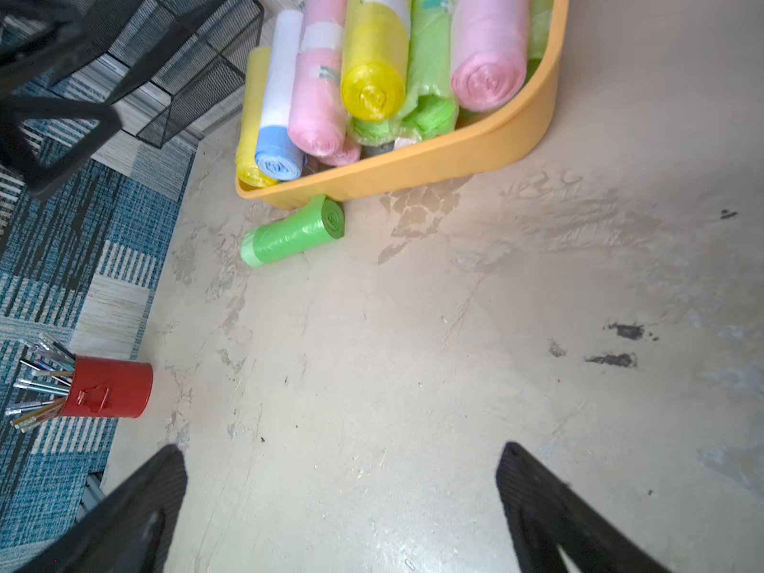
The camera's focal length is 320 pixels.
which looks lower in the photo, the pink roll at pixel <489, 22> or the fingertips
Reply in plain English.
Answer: In the photo, the fingertips appear lower than the pink roll at pixel <489, 22>.
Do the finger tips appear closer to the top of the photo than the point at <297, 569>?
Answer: Yes.
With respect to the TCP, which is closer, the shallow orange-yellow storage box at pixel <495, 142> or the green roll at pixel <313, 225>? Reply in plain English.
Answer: The shallow orange-yellow storage box is nearer.
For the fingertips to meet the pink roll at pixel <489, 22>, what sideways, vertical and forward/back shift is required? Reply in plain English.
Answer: You'd move 93 millimetres to the right, 135 millimetres up and 190 millimetres forward.
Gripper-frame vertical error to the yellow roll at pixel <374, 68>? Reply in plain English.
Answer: Roughly 113 millimetres up.
